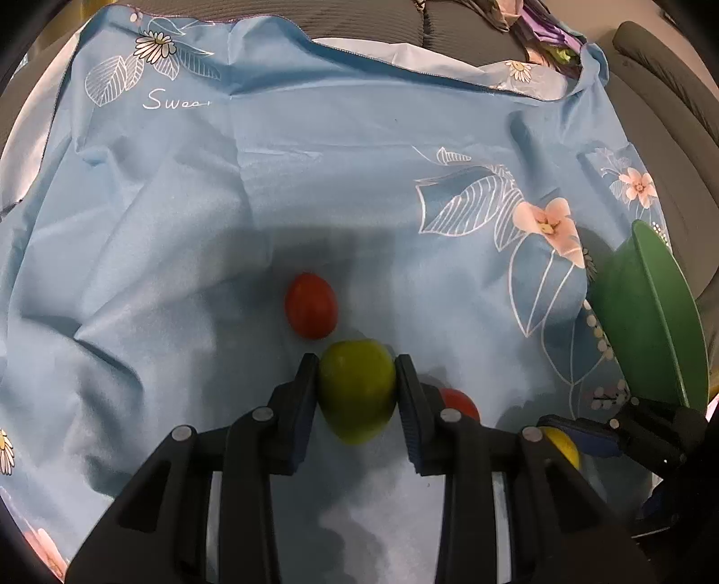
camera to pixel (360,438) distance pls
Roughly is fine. 0.10 m
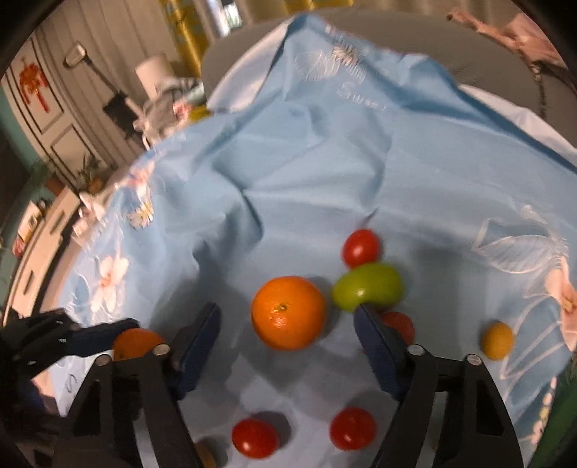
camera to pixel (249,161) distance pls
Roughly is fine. 0.25 m
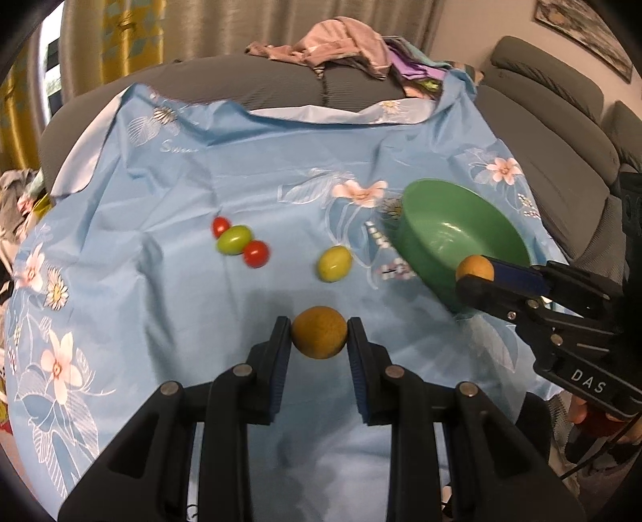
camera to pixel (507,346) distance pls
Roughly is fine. 0.24 m
